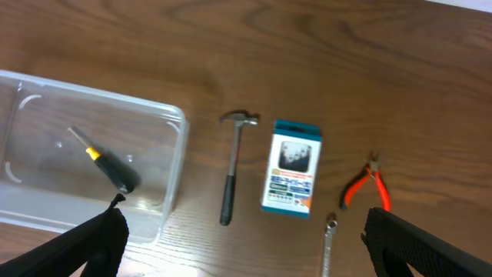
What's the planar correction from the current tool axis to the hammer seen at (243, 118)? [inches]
The in-plane displacement from the gripper axis to the hammer seen at (243, 118) amounts to 0.1 inches to the left and 2.7 inches down.
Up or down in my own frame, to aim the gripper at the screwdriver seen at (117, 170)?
Shift down.
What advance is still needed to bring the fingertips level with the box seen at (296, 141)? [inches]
Around 11.3 inches to go.
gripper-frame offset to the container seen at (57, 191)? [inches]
Shift 12.2 inches to the left, 7.1 inches down and 10.2 inches forward.
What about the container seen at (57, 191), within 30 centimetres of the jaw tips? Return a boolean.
false
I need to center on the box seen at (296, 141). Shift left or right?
I'd say right.
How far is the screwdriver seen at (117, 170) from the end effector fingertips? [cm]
Distance is 36.5 centimetres.
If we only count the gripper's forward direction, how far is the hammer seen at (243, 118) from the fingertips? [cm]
About 30.8 centimetres along the axis.
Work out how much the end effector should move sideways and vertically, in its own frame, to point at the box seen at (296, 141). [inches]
The sideways and vertical offset from the gripper's axis to the box seen at (296, 141) is 3.2 inches to the right and 4.0 inches down.
